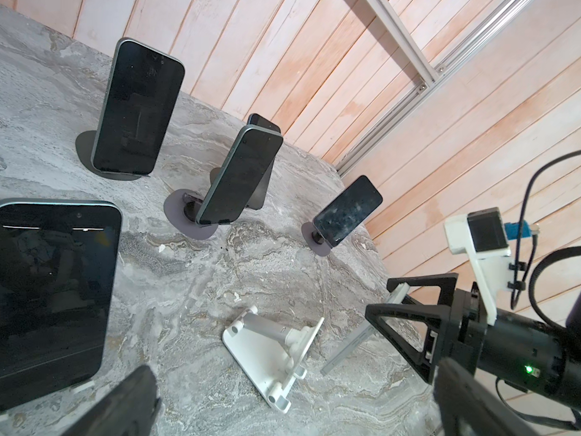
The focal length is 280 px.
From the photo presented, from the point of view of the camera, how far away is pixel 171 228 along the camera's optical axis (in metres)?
0.397

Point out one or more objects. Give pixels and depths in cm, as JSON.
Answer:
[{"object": "stand", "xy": [270, 350], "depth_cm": 38.2}, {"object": "marble table", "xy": [183, 270], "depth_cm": 37.3}]

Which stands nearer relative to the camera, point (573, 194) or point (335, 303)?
point (335, 303)

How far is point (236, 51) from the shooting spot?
0.605 m

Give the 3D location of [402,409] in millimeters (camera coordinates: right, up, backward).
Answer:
(201, -319, -505)

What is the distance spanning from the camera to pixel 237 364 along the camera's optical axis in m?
0.350

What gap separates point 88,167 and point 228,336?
0.875 ft

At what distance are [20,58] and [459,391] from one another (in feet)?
1.885

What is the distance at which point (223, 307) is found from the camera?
38.1cm

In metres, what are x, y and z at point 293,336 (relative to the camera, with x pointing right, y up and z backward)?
(0.004, -0.128, -0.330)

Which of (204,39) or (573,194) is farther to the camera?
(573,194)

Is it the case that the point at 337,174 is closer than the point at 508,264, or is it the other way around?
the point at 508,264

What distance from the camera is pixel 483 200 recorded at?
0.720 metres

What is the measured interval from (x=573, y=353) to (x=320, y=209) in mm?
539

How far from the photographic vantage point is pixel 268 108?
0.742 meters

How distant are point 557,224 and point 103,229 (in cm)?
83.4

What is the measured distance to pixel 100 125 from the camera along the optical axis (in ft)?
1.043

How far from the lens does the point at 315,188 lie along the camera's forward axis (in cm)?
77.8
